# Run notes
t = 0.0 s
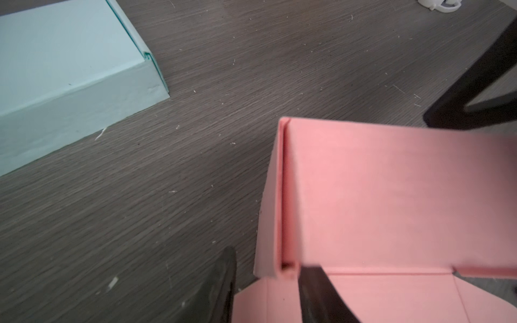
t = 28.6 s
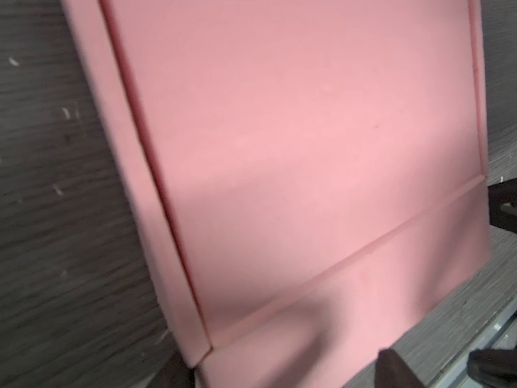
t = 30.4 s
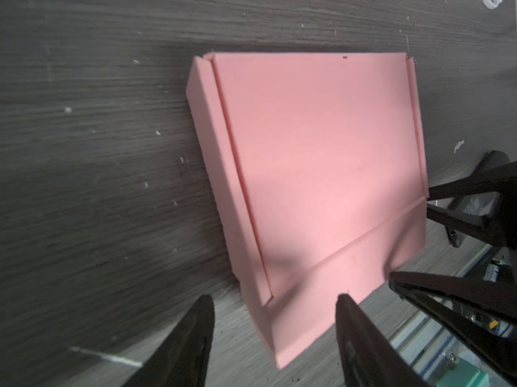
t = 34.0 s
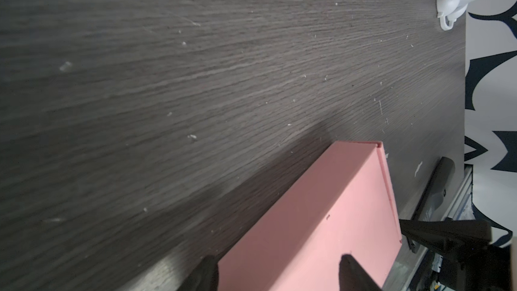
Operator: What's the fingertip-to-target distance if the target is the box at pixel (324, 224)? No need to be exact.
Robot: Distance is 0.04 meters.
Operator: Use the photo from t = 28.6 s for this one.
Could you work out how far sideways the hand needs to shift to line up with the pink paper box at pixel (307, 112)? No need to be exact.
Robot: Should be 0.01 meters right.
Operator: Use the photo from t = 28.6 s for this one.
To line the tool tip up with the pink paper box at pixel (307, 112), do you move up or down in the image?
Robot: Should be up.
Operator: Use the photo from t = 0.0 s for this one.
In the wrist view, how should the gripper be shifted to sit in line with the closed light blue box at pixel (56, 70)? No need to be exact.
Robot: Adjust 0.15 meters left and 0.08 meters up.
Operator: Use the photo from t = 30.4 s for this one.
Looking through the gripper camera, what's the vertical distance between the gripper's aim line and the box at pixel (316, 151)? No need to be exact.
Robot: It's 0.05 meters up.
